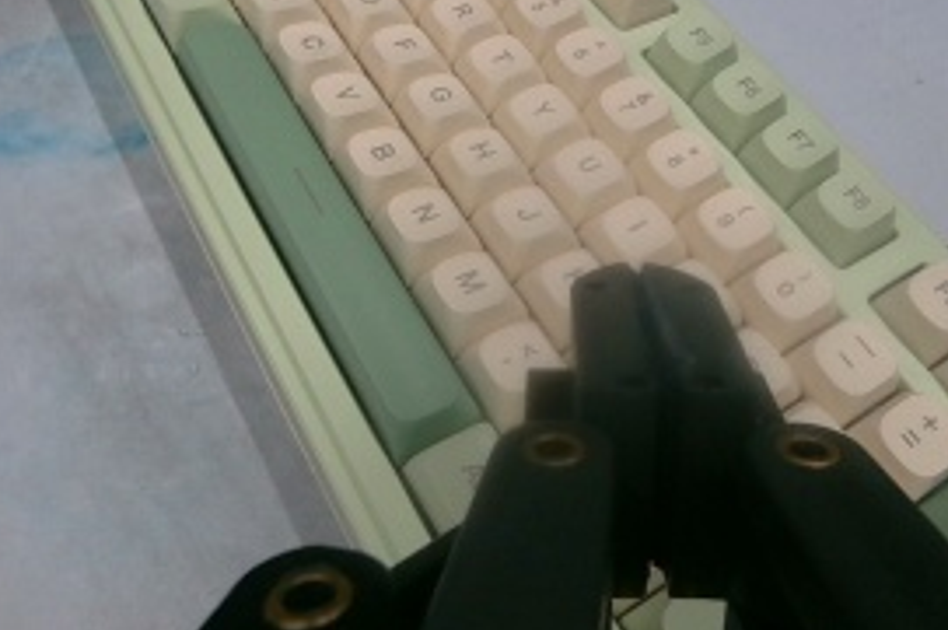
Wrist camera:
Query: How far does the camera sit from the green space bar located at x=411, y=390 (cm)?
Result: 13.7 centimetres.
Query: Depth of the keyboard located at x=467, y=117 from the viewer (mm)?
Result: 172 millimetres.
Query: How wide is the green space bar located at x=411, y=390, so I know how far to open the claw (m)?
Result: 0.017 metres.
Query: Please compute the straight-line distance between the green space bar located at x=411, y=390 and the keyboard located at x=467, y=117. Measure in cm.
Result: 6.8 centimetres.
